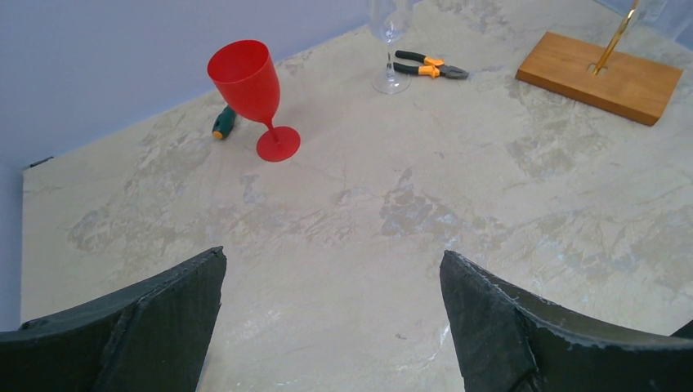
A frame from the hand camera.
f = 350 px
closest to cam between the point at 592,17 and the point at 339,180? The point at 339,180
